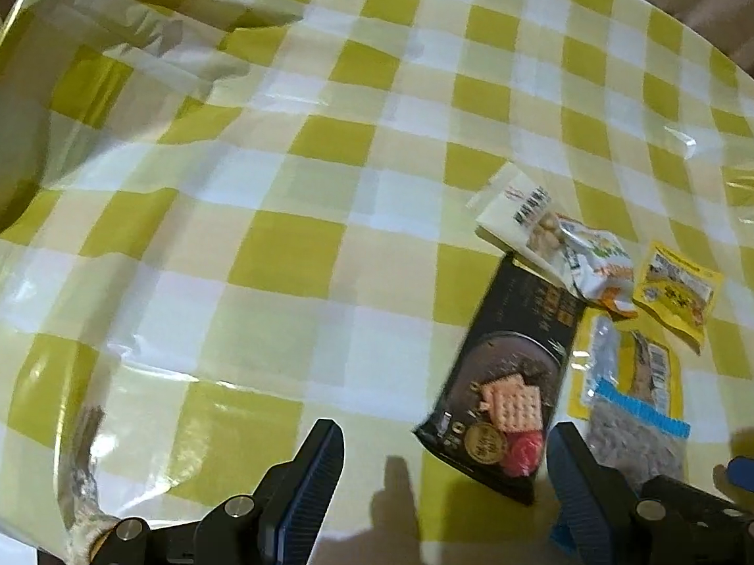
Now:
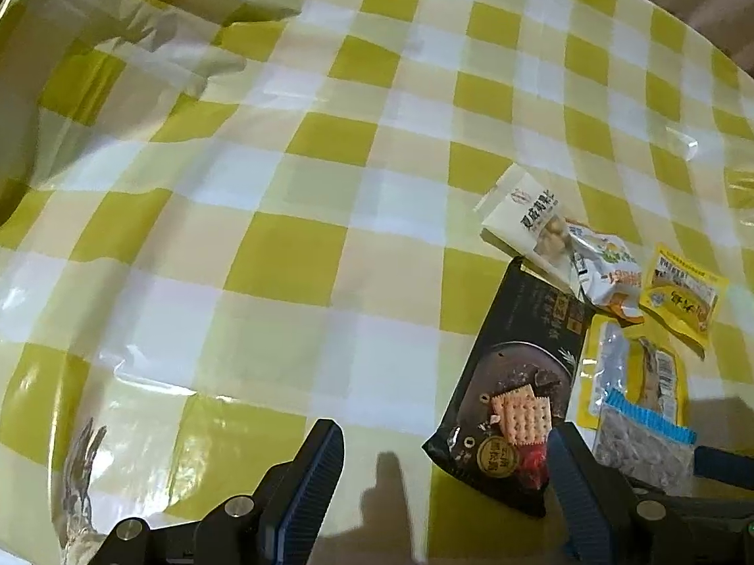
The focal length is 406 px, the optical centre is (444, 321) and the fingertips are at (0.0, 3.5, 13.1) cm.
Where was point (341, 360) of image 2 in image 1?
[337, 350]
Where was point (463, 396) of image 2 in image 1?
[453, 384]
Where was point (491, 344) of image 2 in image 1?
[482, 334]
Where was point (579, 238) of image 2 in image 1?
[572, 234]
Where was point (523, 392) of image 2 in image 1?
[513, 380]
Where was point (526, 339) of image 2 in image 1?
[516, 329]
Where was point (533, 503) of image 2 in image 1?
[522, 489]
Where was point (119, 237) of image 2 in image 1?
[127, 234]
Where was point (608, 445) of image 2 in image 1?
[597, 434]
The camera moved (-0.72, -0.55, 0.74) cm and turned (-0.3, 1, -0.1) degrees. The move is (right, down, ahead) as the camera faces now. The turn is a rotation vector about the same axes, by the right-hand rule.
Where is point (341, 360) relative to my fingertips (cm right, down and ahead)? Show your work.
Match in image 1: (337, 350)
Lens distortion: small
Without the rotation = (337, 350) rotated by (0.3, -1, 0.1) degrees = (329, 348)
Disparity in x = 329 − 341 = -12 px
Pixels from centre = 329 − 444 = -115 px
Depth = (focal length × move right − pixels from centre × move ahead) / disparity = (406 × (-0.72) − (-115) × 0.74) / (-12) = (-292.32 − (-85.1)) / (-12) = -207.22 / (-12) = 17.3 cm
Right of the camera = (x − centre x) × depth / focal length = (341 − 444) × 17.3 / 406 = -4.4 cm
Down from the camera = (y − centre y) × depth / focal length = (360 − 321) × 17.3 / 406 = 1.7 cm
Offset = (right, down, depth) − fingertips = (-4.4, 1.7, 17.3) − (0.0, 3.5, 13.1) = (-4.4, -1.8, 4.2) cm
Would closing now pinch that exact spot? no
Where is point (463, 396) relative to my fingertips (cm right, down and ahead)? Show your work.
Match in image 1: (453, 384)
Lens distortion: small
Without the rotation = (453, 384) rotated by (0.3, -1, 0.1) degrees = (446, 382)
Disparity in x = 446 − 463 = -17 px
Pixels from centre = 446 − 444 = 2 px
Depth = (focal length × move right − pixels from centre × move ahead) / disparity = (406 × (-0.72) − 2 × 0.74) / (-17) = (-292.32 − 1.48) / (-17) = -293.8 / (-17) = 17.3 cm
Right of the camera = (x − centre x) × depth / focal length = (463 − 444) × 17.3 / 406 = 0.8 cm
Down from the camera = (y − centre y) × depth / focal length = (396 − 321) × 17.3 / 406 = 3.2 cm
Offset = (right, down, depth) − fingertips = (0.8, 3.2, 17.3) − (0.0, 3.5, 13.1) = (0.8, -0.3, 4.2) cm
Would closing now pinch that exact spot? no
